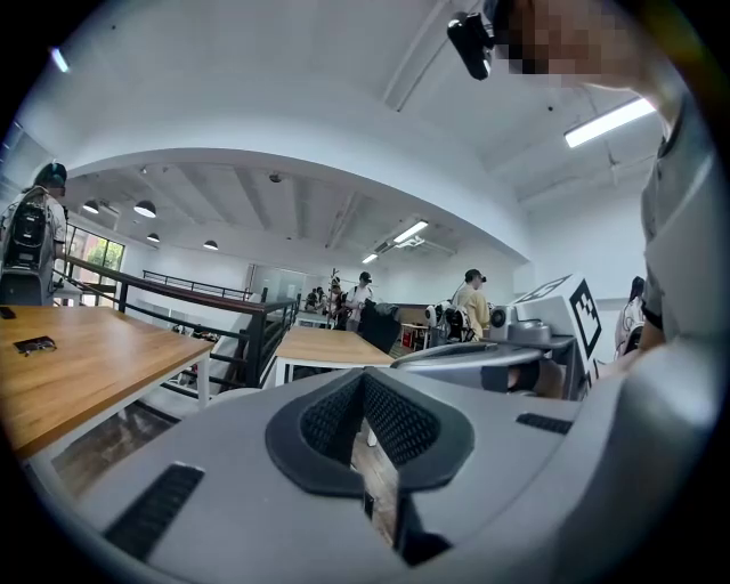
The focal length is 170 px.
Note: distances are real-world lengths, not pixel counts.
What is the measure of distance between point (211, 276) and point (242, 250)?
1534 millimetres

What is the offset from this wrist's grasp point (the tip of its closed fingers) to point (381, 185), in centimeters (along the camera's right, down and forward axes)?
(14.3, -91.0, 118.4)

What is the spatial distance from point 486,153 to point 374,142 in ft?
5.87

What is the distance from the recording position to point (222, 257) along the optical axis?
5265 mm

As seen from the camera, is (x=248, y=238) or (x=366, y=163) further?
(x=248, y=238)

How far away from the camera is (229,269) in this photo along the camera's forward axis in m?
5.35

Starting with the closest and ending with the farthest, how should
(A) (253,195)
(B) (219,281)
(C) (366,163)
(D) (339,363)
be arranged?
(D) (339,363) → (C) (366,163) → (A) (253,195) → (B) (219,281)

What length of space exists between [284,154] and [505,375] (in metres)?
1.60

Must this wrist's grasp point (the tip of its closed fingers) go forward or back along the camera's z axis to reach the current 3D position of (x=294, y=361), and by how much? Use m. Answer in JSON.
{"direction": "forward", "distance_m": 0.834}

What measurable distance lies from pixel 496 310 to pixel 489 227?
2.23 meters

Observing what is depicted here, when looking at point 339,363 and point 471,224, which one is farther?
point 471,224

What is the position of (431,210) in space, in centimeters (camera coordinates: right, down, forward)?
(66.3, -76.1, 152.1)

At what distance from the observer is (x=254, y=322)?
0.99m

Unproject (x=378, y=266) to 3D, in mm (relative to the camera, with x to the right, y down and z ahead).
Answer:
(553, -840, 6375)

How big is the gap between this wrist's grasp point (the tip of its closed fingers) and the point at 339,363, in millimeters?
1006

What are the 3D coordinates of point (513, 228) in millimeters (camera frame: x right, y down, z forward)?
(2202, -880, 1968)

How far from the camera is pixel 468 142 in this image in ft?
5.59

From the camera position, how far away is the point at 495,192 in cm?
190.4

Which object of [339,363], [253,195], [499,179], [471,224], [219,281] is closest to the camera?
[339,363]

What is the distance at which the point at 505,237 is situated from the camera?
1.84m

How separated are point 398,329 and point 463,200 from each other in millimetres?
1571

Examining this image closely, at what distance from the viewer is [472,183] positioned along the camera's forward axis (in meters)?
1.73

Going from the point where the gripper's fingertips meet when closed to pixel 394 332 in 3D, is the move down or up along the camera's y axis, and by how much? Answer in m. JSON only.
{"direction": "down", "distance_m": 0.375}

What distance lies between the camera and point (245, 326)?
400.8 centimetres

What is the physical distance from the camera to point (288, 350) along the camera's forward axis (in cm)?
101.5

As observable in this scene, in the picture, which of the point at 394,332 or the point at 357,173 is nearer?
the point at 357,173

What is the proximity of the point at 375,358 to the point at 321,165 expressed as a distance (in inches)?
58.88
